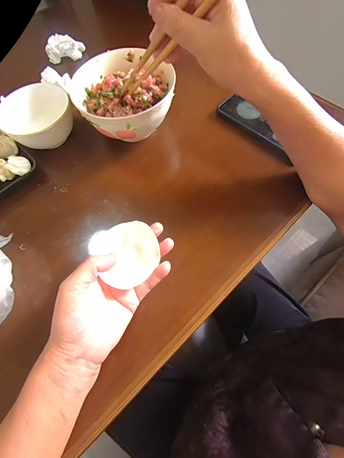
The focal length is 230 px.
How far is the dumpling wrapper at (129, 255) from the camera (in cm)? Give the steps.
Edge pixels: (130, 221), (129, 289)
Actual span ≈ 7.8 cm
Apparent span = √((130 − 129)² + (289 − 221)²) = 68 px
Distance from the camera = focal length × actual span / apparent span = 230 × 7.8 / 68 = 26.4 cm
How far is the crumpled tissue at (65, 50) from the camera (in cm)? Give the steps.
Edge pixels: (45, 49), (86, 49)
Actual span ≈ 8.6 cm
Apparent span = 86 − 45 = 41 px
Distance from the camera = focal length × actual span / apparent span = 230 × 8.6 / 41 = 48.2 cm
